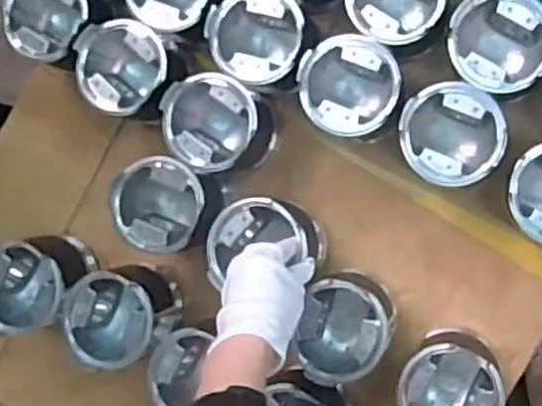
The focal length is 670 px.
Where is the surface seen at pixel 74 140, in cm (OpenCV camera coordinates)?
(-23.9, -7.8, 87.1)

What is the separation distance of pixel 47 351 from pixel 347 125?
470 mm

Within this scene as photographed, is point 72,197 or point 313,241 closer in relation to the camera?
point 313,241

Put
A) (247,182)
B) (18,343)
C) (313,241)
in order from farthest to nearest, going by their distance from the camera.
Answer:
(18,343) → (247,182) → (313,241)

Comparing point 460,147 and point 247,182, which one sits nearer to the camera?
point 460,147

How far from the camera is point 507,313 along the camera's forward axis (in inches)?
27.53

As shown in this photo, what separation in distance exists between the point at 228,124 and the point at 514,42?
31.7 centimetres

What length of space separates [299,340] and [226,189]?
184mm

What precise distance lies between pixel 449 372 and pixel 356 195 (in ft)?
0.692

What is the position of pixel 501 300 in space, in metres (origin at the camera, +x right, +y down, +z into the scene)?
(0.248, 0.105, 0.701)

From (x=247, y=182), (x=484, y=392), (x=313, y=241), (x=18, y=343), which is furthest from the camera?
(x=18, y=343)

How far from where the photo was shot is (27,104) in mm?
864

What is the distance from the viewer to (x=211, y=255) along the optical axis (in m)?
0.673

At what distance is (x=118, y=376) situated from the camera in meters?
0.879

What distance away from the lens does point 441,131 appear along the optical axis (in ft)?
2.216

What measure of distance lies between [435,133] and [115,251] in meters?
0.405

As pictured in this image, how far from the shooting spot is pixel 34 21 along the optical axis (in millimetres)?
784

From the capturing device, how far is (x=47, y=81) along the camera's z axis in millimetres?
858

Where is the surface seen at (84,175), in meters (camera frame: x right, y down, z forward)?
(-0.226, -0.035, 0.872)

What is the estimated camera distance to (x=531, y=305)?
2.272 ft

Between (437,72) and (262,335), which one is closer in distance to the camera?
(262,335)

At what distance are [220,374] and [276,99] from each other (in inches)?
13.48

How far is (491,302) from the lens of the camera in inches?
27.70
